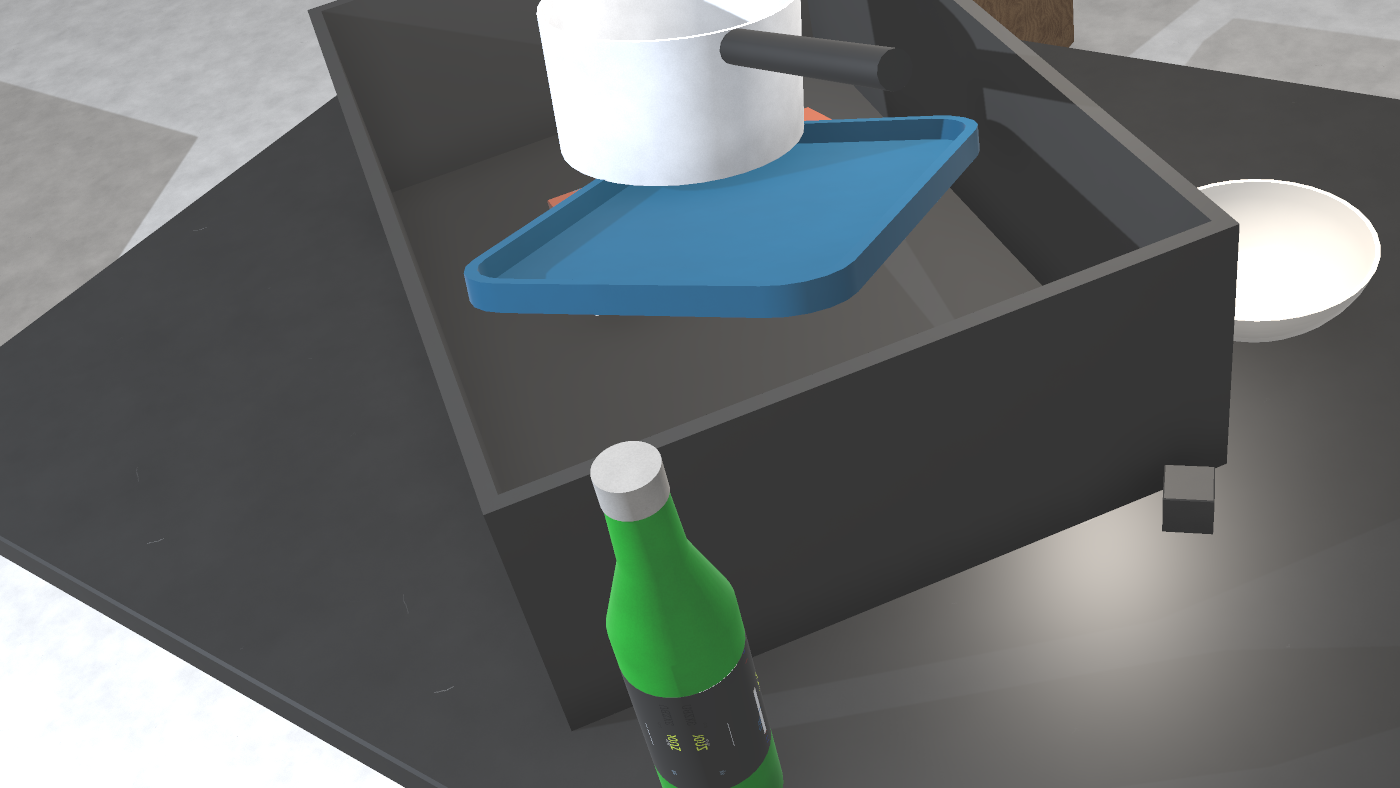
The camera is separated from the cube located at (1188, 499) by 0.824 meters.
The camera sees the bottle located at (679, 636) at a depth of 0.659 meters.
Checking the point at (673, 784) against the tray located at (734, 230), the one with less depth is the point at (673, 784).
